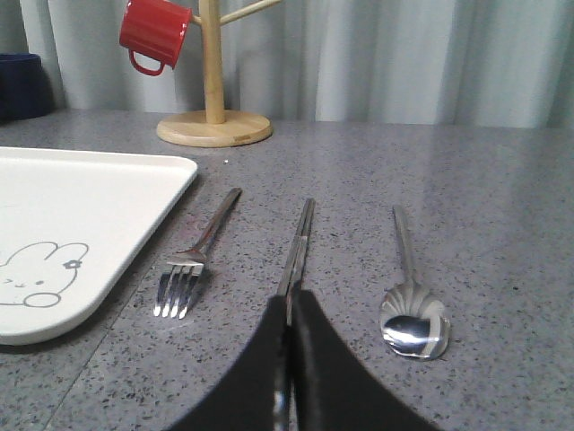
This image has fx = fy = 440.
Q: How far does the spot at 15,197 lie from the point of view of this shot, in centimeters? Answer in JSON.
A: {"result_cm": 38.4}
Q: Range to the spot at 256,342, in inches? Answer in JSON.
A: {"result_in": 3.5}
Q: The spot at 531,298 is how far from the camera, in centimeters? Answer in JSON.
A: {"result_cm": 27.3}
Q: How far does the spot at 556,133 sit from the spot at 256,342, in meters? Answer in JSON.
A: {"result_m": 0.668}
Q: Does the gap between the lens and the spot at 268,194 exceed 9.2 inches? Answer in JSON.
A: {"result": true}
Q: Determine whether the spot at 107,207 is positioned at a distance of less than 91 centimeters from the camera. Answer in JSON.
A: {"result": true}
